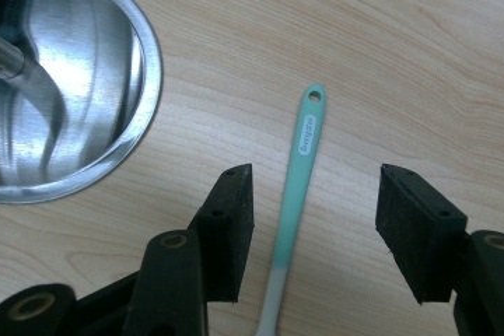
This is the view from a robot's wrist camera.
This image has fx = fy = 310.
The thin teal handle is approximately 13mm in width.
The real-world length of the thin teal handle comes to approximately 108mm.
